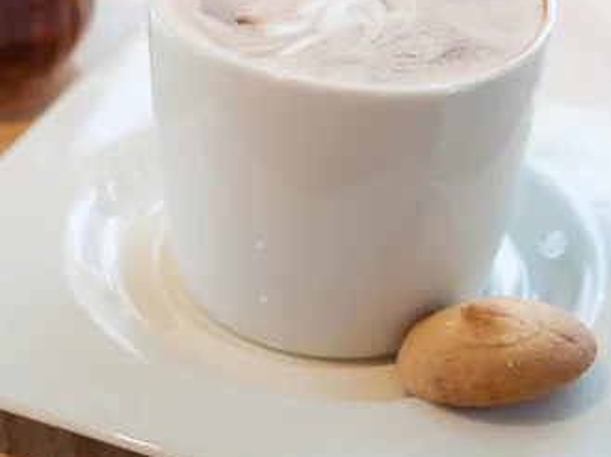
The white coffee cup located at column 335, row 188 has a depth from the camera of 0.43 metres.
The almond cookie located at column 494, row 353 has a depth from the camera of 0.43 metres.
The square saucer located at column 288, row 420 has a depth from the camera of 0.43 metres.
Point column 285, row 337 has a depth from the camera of 0.45 metres.
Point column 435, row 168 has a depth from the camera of 0.43 metres.
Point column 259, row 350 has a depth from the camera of 0.45 metres.
